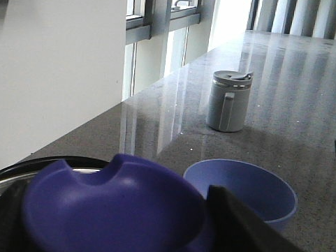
Sideways distance, fingertips to the blue lid knob @ column 107, row 211? Use centimetres.
Left by 0.4 cm

